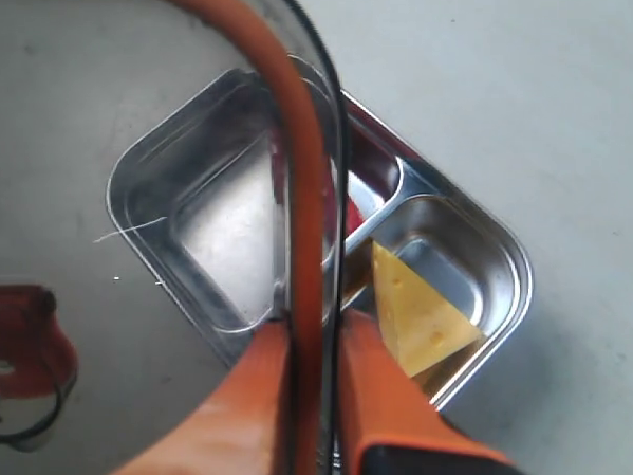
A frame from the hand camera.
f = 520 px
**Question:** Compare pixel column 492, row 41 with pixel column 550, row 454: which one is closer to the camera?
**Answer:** pixel column 550, row 454

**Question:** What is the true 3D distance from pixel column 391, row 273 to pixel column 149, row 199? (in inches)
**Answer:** 6.1

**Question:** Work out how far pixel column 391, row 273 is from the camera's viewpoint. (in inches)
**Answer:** 10.7

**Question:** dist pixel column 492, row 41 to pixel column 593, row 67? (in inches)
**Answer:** 2.8

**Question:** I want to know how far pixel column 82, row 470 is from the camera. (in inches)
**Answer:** 12.5

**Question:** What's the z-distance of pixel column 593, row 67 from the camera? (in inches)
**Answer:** 14.1

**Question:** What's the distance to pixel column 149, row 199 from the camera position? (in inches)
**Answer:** 12.7

